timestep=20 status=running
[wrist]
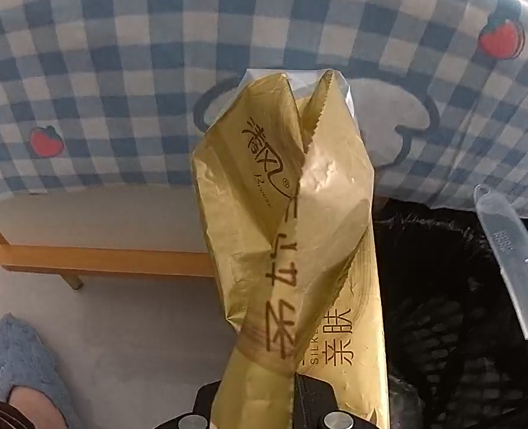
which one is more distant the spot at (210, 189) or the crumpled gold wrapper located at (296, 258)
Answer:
the spot at (210, 189)
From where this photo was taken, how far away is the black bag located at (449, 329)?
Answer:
13.5 inches
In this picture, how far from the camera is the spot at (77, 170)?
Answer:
8.2 inches
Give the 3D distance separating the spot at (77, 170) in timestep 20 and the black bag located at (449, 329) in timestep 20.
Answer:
14.9 inches
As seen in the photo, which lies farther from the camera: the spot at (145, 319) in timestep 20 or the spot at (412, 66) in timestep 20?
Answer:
the spot at (145, 319) in timestep 20
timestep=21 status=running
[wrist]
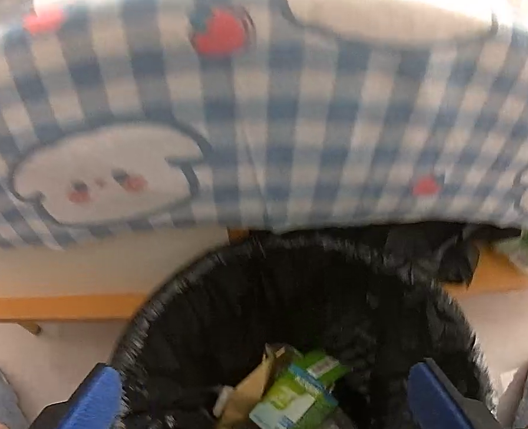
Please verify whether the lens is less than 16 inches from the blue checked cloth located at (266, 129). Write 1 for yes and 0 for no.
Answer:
1
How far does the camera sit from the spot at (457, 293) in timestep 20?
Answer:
12.7 inches
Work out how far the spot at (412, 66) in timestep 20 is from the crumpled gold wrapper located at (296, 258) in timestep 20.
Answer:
5.1 inches
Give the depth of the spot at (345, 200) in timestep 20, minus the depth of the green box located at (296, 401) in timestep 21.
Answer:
-9.3 inches
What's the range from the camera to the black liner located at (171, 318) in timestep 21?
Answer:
10.4 inches
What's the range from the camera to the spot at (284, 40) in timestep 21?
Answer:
5.6 inches
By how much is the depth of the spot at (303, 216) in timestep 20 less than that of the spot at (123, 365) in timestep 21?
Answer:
5.5 inches
